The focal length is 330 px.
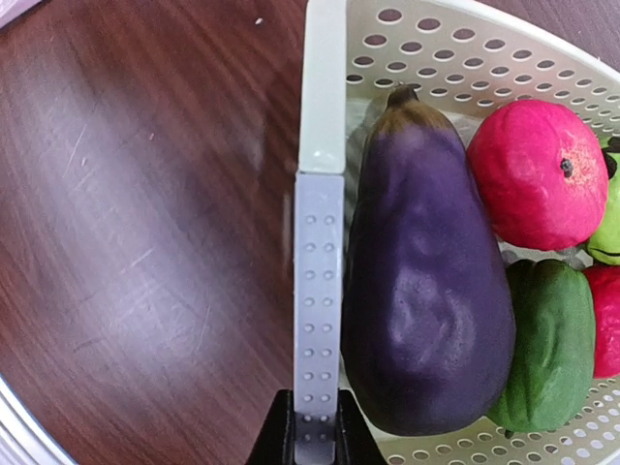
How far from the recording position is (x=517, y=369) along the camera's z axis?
0.370 feet

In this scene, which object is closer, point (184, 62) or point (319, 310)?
point (319, 310)

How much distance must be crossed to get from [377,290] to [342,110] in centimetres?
5.3

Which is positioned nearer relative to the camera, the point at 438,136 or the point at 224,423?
the point at 438,136

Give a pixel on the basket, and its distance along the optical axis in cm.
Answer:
(321, 97), 7.2 cm

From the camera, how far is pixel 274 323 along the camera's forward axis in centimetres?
16.5

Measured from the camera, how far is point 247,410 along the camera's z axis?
0.167 meters

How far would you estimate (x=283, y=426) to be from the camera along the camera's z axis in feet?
0.223

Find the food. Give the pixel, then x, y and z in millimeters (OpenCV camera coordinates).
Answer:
(426, 291), at (34, 18, 94)

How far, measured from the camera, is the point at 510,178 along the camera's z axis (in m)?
0.106

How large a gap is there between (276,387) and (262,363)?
1.8 centimetres

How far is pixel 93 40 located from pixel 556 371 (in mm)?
277

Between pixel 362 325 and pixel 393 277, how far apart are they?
0.059 ft

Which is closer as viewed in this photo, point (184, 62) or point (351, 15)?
point (351, 15)

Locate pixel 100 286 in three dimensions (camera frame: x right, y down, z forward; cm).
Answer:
(-11.4, 3.0, 14.8)

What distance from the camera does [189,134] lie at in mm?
149

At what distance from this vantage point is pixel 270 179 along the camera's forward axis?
6.19 inches

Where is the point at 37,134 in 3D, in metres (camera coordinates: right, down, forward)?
(-0.156, -0.054, 0.133)

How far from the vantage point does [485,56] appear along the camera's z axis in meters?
0.107
